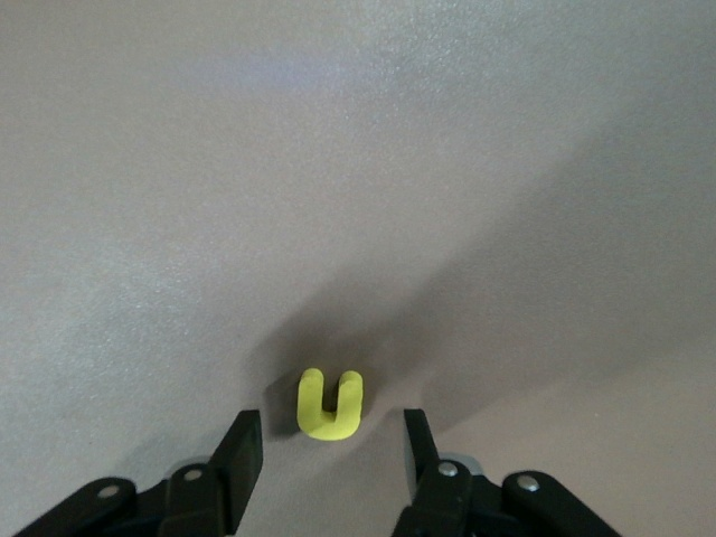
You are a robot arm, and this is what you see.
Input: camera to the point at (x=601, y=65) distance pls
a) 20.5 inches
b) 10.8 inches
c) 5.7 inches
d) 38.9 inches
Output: c
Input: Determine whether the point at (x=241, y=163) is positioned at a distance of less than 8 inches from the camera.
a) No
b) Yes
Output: b
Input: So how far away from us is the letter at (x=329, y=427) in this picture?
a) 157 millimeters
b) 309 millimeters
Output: a
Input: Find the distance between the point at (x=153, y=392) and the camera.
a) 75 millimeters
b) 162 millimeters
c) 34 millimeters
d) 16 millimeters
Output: b
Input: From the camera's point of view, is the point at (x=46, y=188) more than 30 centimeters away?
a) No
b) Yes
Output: a
